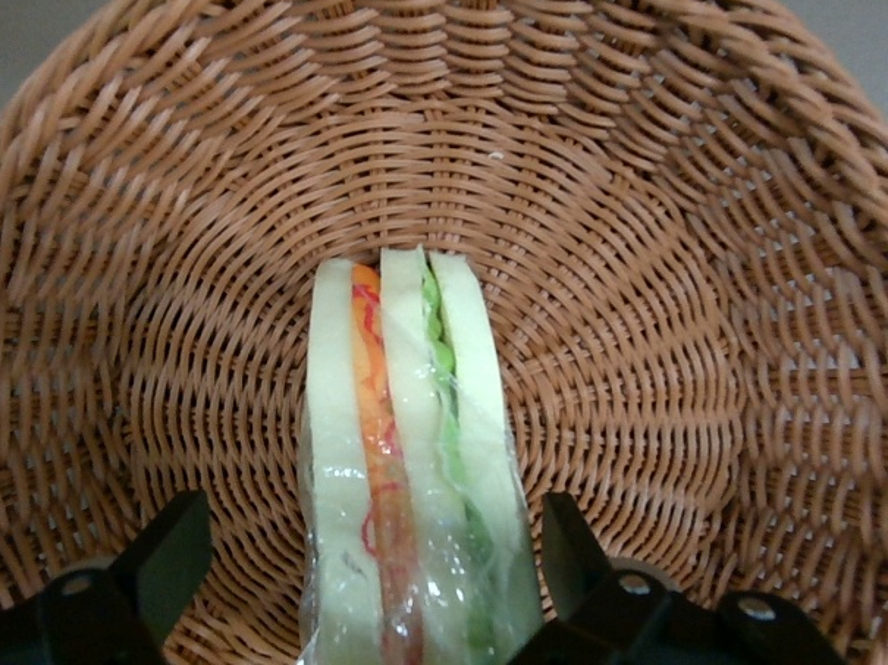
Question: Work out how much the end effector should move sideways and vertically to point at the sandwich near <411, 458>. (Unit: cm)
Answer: 1.0 to the right / 2.5 up

